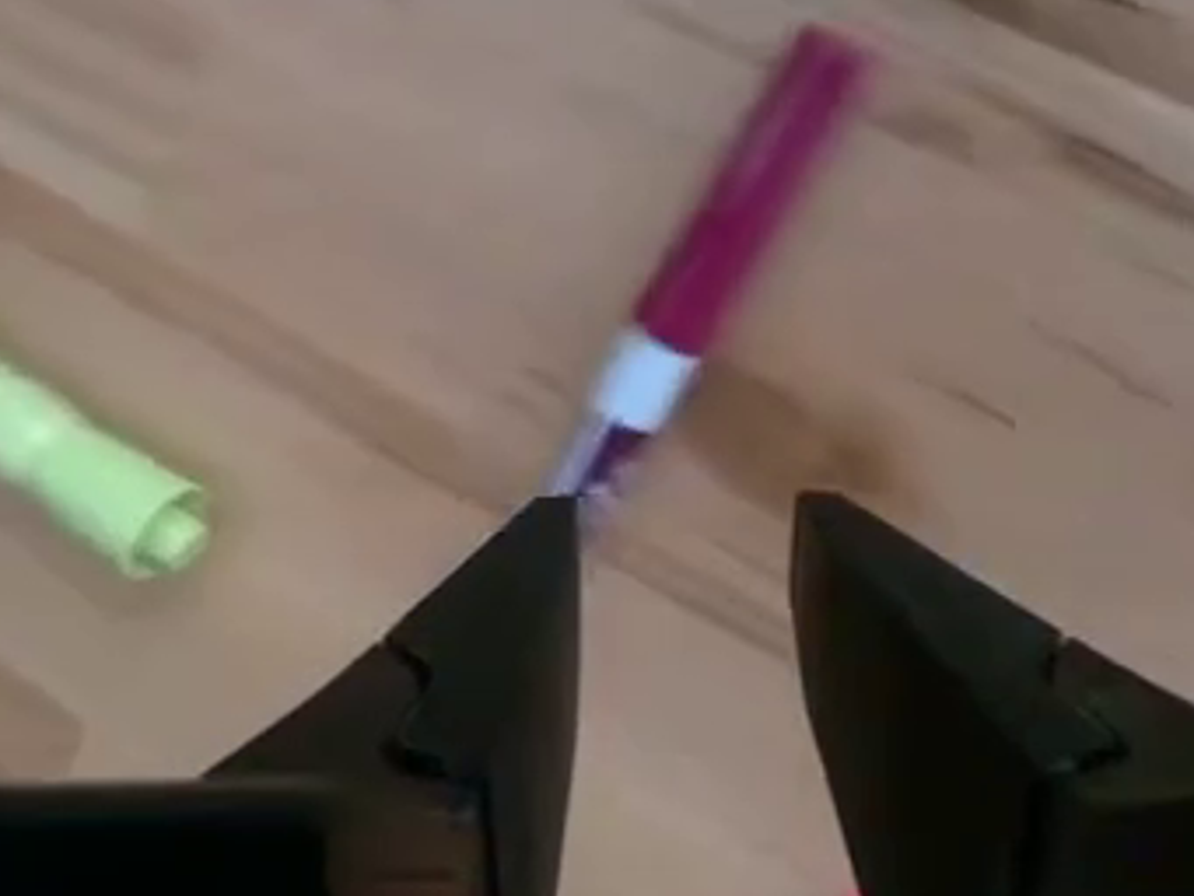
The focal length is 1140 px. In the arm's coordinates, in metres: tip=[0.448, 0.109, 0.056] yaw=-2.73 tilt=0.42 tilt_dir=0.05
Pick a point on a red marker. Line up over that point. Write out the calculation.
Red marker: pixel (796, 117)
Spot straight below the gripper: (821, 395)
Error right in the image ~ -0.004 m
Error up in the image ~ 0.039 m
Image right, in the arm's axes = (cos(yaw), sin(yaw)) = (cos(-2.73), sin(-2.73)) = (-0.916, -0.400)
Image up, in the arm's axes = (-sin(yaw), cos(yaw)) = (0.400, -0.916)
Move = error right * image right + error up * image up = -0.004 * (-0.916, -0.400) + 0.039 * (0.400, -0.916) = (0.019, -0.034) m
Target = tip + move = (0.448, 0.109) + (0.019, -0.034) = (0.467, 0.075) m
Length of the move = sqrt(0.019**2 + (-0.034)**2) = 0.039 m
Lined up already (within 0.02 m)? 0.039 >= 0.02, so no
